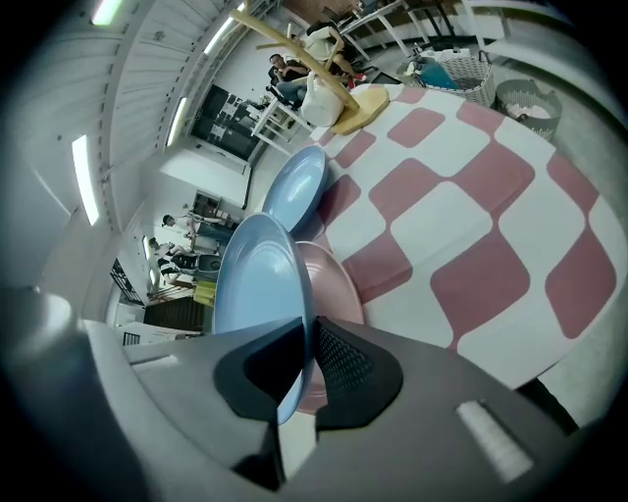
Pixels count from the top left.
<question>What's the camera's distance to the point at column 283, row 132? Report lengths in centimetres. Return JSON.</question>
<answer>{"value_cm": 327.4}</answer>
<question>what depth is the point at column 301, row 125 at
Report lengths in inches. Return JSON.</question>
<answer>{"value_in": 98.3}</answer>
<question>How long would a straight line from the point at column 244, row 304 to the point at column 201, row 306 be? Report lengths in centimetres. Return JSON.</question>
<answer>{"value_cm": 555.5}</answer>
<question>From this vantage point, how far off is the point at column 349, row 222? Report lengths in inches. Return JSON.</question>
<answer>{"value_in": 8.4}</answer>
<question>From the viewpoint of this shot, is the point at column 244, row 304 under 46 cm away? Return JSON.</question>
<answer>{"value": true}</answer>
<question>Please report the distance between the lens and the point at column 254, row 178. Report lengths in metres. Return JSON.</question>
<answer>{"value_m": 3.928}</answer>
